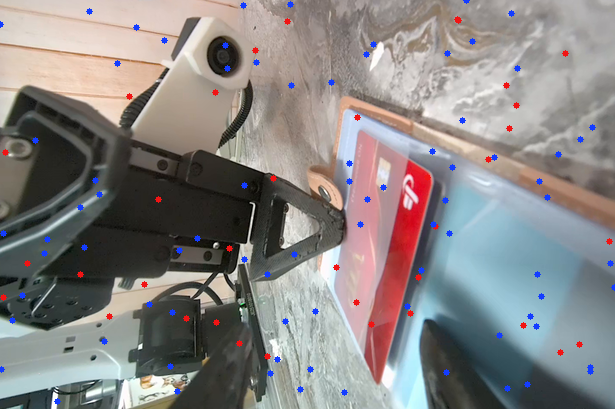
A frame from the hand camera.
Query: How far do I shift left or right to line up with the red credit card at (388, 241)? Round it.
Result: Right by 0.02 metres.
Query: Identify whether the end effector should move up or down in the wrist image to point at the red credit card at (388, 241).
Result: Up.
